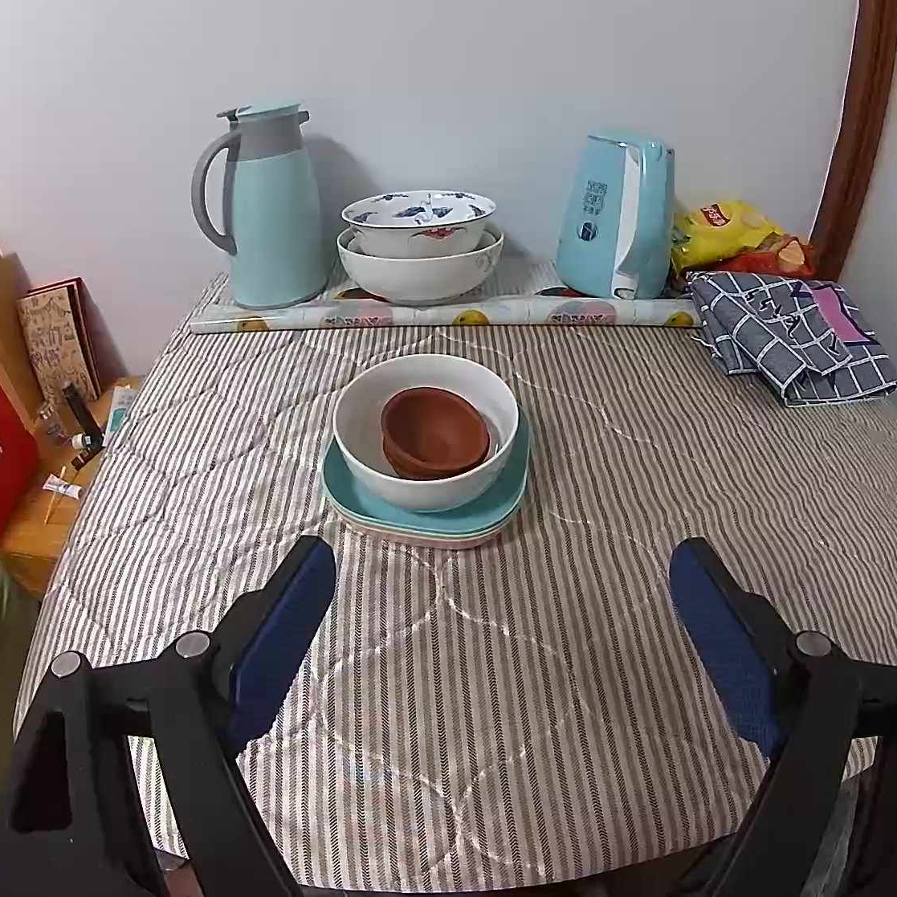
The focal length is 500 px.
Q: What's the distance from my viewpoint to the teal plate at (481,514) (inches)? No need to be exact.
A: Approx. 12 inches
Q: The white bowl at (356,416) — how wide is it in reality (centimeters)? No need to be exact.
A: Approx. 12 centimeters
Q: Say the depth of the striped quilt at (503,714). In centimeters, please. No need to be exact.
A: Approx. 24 centimeters
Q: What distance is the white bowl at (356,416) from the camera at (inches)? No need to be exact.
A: Approx. 13 inches
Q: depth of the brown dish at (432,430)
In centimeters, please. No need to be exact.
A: Approx. 33 centimeters
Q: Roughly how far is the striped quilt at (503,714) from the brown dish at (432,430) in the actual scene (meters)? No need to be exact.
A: Approx. 0.19 meters
